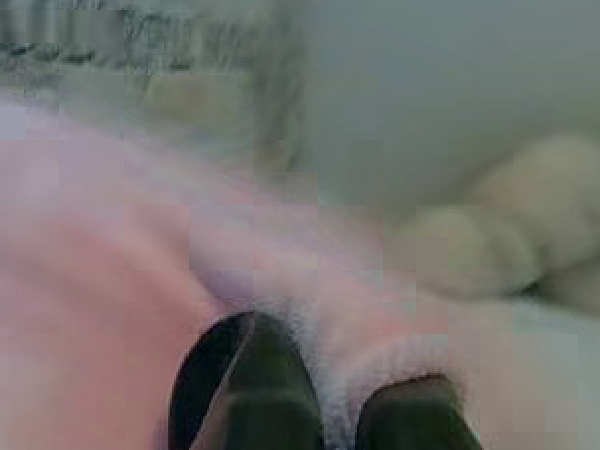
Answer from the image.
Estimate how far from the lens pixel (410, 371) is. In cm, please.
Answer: 8.4 cm
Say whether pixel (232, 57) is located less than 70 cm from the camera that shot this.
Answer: no
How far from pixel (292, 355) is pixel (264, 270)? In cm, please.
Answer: 2.3 cm
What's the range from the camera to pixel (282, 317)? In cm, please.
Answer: 9.0 cm
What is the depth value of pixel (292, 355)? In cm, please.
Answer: 8.1 cm
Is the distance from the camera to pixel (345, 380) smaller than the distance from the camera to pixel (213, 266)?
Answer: yes
